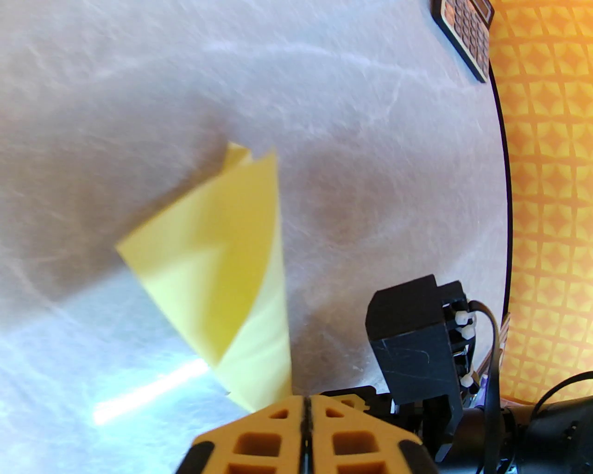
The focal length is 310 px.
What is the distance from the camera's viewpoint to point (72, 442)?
10.5 centimetres

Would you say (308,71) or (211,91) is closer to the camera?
(211,91)

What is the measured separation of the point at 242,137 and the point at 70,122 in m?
0.09

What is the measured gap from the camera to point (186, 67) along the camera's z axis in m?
0.12

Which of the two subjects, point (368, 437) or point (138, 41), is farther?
point (138, 41)

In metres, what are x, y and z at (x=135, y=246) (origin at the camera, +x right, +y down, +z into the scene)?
(-0.073, -0.001, 0.126)

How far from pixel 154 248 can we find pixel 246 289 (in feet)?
0.18

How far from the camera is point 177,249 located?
13.8 cm

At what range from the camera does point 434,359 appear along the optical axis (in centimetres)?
11.2

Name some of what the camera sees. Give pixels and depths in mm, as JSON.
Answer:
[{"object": "paper plane", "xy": [217, 259], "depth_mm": 152}, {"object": "calculator", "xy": [466, 32], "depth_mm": 269}]

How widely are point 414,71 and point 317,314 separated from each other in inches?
8.97

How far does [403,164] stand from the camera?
0.23 m

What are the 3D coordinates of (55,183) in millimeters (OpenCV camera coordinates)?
(-103, -28, 98)

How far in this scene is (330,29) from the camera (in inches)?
6.73

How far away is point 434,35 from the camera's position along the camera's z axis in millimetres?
255

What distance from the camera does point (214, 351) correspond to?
0.511 feet

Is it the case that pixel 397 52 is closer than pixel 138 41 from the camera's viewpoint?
No

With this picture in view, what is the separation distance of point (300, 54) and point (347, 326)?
0.18m
